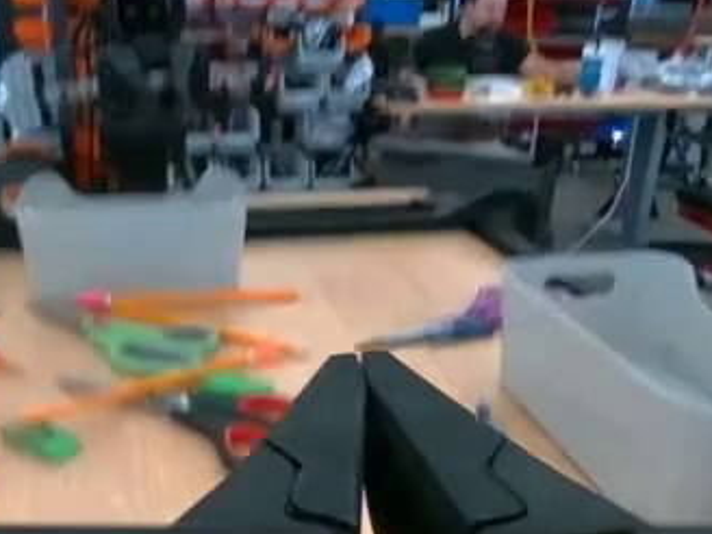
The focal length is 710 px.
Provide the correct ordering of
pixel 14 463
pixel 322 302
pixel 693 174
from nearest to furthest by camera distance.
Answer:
pixel 14 463, pixel 322 302, pixel 693 174

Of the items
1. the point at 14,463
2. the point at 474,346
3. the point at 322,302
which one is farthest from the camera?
the point at 322,302

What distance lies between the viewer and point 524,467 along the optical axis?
0.227 feet

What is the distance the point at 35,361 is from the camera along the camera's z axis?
0.475 m

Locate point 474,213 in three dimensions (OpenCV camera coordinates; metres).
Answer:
(0.131, -0.060, 0.810)

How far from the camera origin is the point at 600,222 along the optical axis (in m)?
3.460

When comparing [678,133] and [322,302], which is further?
[678,133]

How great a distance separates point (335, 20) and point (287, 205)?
61.25 inches

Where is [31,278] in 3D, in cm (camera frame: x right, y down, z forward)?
(-26.8, 1.0, 55.3)

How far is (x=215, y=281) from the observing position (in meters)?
0.593

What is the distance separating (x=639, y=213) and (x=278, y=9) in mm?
1994

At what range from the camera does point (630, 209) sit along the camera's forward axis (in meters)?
3.338

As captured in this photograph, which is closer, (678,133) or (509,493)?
(509,493)

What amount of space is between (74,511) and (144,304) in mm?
247

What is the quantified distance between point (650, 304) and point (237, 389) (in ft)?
0.954

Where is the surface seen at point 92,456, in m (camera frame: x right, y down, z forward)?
(-0.148, 0.107, 0.381)

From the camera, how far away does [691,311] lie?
0.482m

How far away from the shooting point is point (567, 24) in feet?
14.654

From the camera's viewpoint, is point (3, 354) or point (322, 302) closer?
point (3, 354)

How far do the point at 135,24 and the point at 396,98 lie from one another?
1.950 metres

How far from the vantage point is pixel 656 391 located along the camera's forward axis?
0.330 meters

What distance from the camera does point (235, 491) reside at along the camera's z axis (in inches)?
2.47

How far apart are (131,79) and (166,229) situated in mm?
122
